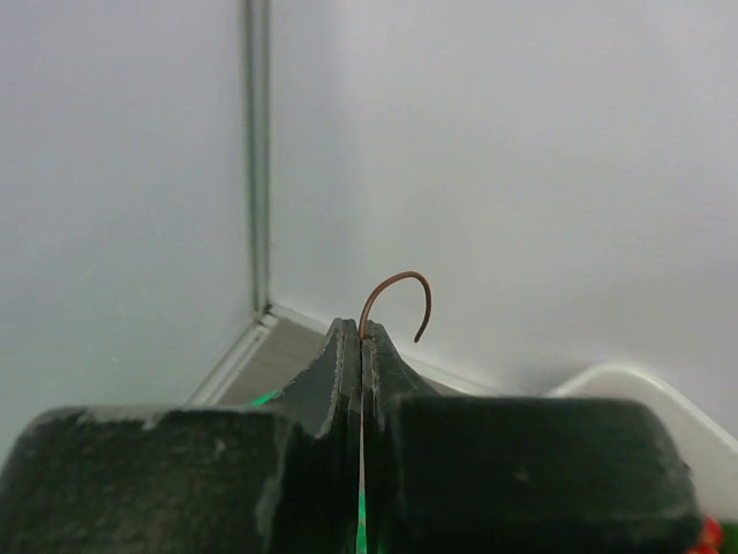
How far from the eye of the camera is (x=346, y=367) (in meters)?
0.10

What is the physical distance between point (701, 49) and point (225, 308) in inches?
27.81

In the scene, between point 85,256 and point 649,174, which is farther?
point 649,174

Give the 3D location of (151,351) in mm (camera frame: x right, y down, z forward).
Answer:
(-296, 97, 609)

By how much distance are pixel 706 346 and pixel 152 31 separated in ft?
2.48

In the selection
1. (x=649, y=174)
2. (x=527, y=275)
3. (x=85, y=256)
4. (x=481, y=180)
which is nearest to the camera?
(x=85, y=256)

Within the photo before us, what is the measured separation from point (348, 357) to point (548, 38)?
0.48 m

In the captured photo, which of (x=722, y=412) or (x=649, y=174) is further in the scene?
(x=722, y=412)

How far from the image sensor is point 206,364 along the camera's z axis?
0.77 meters

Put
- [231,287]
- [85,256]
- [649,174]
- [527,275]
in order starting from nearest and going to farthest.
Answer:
[85,256] → [649,174] → [527,275] → [231,287]

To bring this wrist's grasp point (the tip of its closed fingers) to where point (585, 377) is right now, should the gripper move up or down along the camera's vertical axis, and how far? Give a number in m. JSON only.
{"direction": "down", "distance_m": 0.124}

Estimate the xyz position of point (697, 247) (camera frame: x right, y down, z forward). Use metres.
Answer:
(0.386, -0.037, 0.528)

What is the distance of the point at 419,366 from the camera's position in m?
0.81

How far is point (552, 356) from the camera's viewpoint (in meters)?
0.71

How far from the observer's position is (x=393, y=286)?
74.5 centimetres

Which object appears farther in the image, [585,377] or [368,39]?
[585,377]

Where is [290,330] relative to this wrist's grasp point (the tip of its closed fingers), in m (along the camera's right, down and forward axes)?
(-0.143, 0.075, 0.679)

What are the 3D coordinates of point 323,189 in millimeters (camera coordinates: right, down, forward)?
(-70, -134, 681)

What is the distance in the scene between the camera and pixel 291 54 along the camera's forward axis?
22.57 inches

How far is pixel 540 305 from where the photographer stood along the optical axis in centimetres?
66.0

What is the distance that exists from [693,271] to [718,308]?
0.07m

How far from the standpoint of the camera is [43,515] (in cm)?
3.0

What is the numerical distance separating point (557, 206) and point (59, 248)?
1.788ft

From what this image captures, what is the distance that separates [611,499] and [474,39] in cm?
54.1

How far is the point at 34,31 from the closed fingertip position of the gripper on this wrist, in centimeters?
36.3

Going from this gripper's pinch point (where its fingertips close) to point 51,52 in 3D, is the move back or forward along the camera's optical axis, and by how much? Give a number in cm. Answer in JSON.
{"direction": "forward", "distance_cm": 19.7}

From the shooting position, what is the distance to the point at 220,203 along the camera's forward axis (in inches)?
25.23
